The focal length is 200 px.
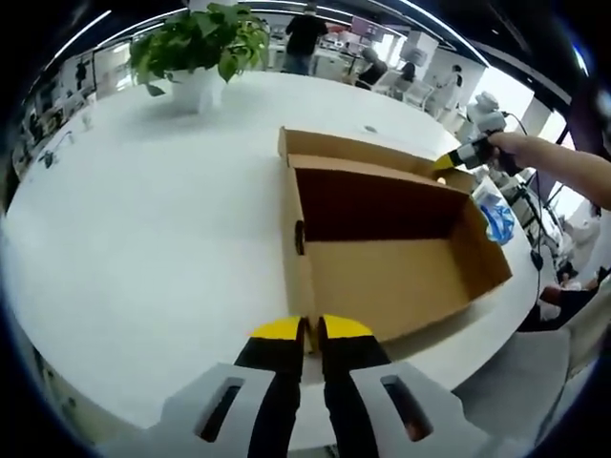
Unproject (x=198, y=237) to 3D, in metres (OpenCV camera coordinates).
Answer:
(-0.136, 0.012, 0.212)

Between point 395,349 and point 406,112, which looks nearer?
point 395,349

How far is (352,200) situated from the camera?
0.210 meters

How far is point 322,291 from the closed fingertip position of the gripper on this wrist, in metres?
0.072

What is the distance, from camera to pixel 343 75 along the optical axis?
2343 millimetres

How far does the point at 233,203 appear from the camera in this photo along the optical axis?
252 mm

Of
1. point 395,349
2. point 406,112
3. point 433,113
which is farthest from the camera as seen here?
point 433,113

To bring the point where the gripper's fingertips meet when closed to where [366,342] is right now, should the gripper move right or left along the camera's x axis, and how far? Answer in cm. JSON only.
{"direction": "right", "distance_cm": 2.7}

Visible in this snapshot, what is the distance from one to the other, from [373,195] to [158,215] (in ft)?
0.903

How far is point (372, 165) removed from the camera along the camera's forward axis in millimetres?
359

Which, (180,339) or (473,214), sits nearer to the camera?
(180,339)

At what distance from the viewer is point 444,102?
2.411m

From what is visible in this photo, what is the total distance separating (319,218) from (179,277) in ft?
0.557

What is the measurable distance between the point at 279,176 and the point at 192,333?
0.244 m

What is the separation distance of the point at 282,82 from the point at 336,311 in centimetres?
81.7

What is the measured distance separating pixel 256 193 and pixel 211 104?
1.161ft

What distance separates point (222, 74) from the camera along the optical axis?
28.3 cm

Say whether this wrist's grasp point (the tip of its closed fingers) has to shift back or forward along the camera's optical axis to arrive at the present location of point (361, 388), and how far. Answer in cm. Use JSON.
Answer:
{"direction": "back", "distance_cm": 7.6}

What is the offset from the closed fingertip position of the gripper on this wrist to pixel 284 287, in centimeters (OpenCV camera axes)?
(-2.8, 1.3, 7.9)

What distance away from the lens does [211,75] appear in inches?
12.89

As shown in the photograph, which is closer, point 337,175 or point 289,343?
point 289,343

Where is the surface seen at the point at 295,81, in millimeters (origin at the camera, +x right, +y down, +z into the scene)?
(-74, -616, 691)

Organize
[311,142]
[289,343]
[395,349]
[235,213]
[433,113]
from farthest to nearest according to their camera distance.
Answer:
[433,113] → [311,142] → [235,213] → [395,349] → [289,343]

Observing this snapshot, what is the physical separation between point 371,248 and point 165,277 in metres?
0.244

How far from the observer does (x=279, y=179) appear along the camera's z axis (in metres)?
0.297

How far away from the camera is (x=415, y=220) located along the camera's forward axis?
256 millimetres

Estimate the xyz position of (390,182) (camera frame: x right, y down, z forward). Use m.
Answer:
(0.084, -0.048, 0.202)
